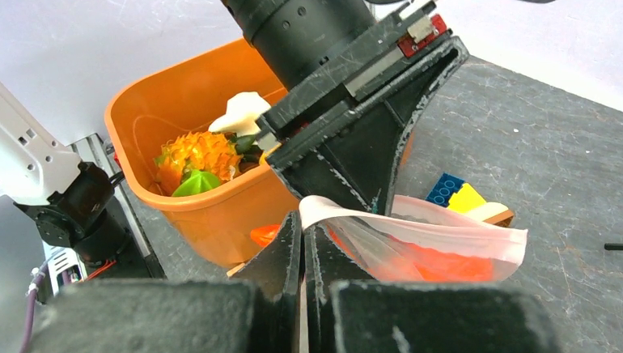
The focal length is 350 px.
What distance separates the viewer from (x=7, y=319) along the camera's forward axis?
438mm

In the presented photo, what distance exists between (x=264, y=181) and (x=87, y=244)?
261 mm

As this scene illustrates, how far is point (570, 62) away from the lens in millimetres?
609

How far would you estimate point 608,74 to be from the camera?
0.57 m

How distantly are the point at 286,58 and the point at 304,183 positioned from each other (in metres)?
0.06

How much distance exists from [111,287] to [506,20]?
79.9 centimetres

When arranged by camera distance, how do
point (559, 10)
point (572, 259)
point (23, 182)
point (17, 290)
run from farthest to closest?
point (559, 10), point (17, 290), point (572, 259), point (23, 182)

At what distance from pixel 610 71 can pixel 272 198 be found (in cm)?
59.7

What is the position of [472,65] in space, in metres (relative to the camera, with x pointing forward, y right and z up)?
(0.696, 0.321, 0.219)

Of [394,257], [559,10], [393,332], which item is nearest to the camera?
[393,332]

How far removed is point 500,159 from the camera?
0.52m

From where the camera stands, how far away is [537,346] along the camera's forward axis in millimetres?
31

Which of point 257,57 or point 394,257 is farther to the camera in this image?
point 257,57

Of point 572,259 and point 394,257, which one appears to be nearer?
point 394,257

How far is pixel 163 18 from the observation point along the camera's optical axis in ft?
2.15

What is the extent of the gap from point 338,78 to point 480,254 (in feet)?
0.35

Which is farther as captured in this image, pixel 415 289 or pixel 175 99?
pixel 175 99

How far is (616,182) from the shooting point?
0.47 metres

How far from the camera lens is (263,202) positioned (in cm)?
36.4

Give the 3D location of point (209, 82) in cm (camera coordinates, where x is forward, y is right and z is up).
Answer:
(53.0, -15.6, 14.3)

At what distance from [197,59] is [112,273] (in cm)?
31.5

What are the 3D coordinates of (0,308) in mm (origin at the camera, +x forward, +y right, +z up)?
(449, -407, -173)

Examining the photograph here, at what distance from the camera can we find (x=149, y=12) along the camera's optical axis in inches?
25.06
